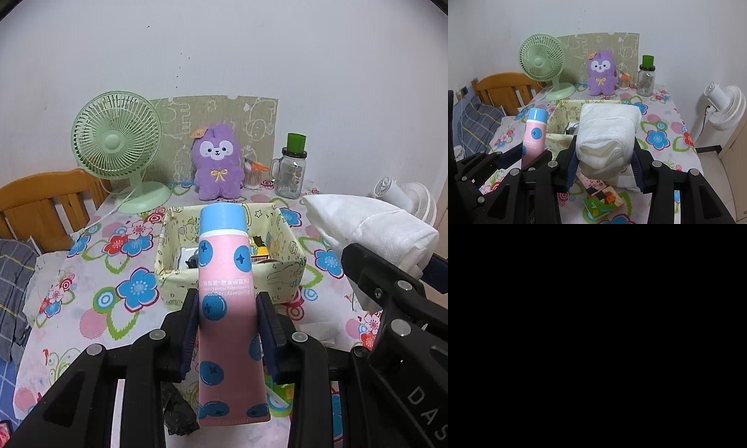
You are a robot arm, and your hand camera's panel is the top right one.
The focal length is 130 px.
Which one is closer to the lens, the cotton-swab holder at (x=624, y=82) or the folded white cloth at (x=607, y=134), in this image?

the folded white cloth

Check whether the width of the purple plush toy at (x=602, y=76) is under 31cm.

yes

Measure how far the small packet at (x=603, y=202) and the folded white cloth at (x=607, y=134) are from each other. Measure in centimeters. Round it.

21cm

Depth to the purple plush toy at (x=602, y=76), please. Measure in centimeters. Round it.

58cm

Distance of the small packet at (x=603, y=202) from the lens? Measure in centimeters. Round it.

21cm

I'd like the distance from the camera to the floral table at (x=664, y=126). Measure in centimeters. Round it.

42cm

